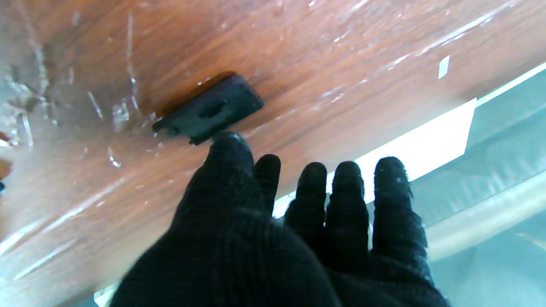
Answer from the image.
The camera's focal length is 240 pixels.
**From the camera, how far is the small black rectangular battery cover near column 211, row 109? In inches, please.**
Approximately 5.6 inches.

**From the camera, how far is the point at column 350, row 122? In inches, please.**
Approximately 10.0 inches.

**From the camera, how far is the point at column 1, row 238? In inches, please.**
Approximately 7.0 inches.

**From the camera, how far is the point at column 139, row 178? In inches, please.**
Approximately 7.2 inches.

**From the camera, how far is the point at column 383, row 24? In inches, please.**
Approximately 5.5 inches.

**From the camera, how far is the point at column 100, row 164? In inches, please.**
Approximately 5.9 inches.

